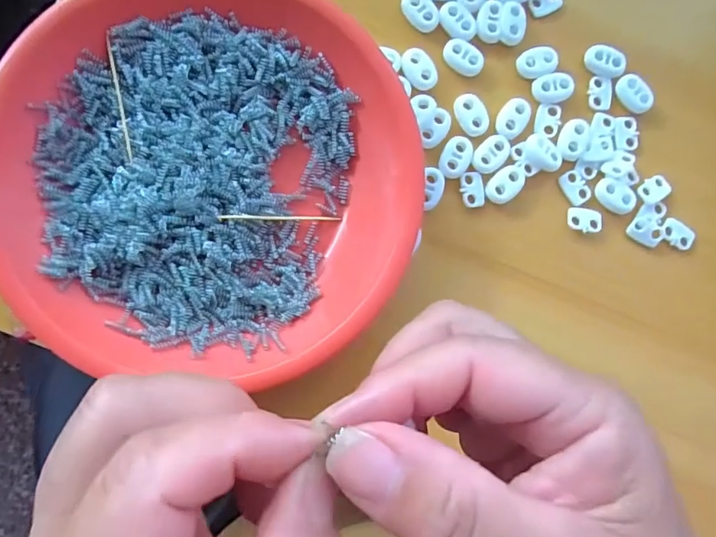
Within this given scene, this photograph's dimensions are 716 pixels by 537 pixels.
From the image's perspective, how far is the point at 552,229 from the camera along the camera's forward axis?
0.259 m

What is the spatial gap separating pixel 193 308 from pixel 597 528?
7.23 inches

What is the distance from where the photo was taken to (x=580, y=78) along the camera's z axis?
268mm

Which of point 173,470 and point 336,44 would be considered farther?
point 336,44

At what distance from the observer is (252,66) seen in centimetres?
23.9

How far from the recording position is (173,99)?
234 mm

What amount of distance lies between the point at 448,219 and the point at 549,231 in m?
0.055

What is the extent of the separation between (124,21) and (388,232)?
15.8 cm

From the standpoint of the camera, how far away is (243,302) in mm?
234

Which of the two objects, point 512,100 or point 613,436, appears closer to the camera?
point 613,436

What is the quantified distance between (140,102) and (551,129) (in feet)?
0.685

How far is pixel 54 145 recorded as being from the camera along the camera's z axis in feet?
0.743

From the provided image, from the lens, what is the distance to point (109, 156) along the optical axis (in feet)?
0.767

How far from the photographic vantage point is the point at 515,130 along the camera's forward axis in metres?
0.257

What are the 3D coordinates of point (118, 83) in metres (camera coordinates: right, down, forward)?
(-0.113, -0.087, 0.231)

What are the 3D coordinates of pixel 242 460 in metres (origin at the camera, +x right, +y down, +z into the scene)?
(-0.024, 0.040, 0.102)

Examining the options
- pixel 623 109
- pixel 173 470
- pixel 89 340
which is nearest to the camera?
pixel 173 470

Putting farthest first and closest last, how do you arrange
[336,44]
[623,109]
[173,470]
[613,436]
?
[623,109], [336,44], [613,436], [173,470]

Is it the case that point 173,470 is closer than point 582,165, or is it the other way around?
point 173,470

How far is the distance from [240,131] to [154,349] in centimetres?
11.0

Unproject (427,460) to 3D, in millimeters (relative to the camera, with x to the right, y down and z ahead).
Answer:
(15, 42, 109)

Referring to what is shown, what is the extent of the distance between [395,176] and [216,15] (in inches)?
4.56

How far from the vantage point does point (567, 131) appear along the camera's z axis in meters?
0.260
